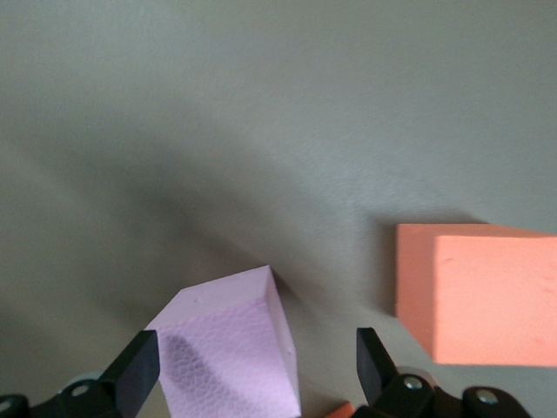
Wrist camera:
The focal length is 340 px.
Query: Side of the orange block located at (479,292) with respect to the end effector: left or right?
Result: right
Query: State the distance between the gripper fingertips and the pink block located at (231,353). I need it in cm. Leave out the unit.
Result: 2.3
